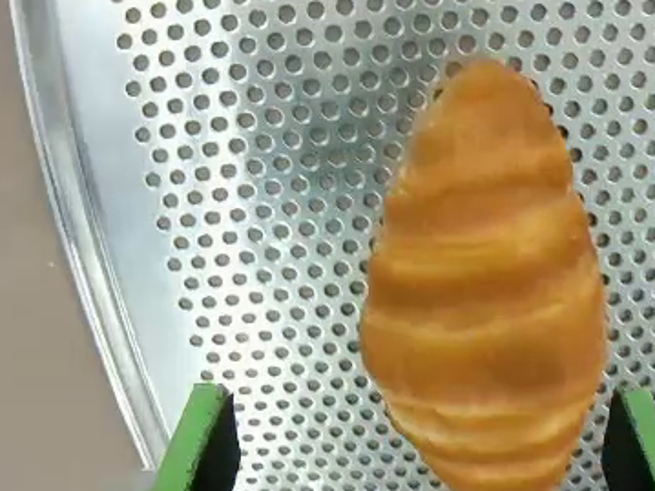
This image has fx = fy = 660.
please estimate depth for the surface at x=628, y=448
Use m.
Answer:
approx. 0.111 m
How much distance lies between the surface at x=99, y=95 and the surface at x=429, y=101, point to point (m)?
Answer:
approx. 0.098 m
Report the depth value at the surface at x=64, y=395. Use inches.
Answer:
approx. 9.4 in
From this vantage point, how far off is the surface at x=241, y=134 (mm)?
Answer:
approx. 189 mm
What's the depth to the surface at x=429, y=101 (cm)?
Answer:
approx. 18.0 cm
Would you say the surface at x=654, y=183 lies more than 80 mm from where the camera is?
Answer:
yes
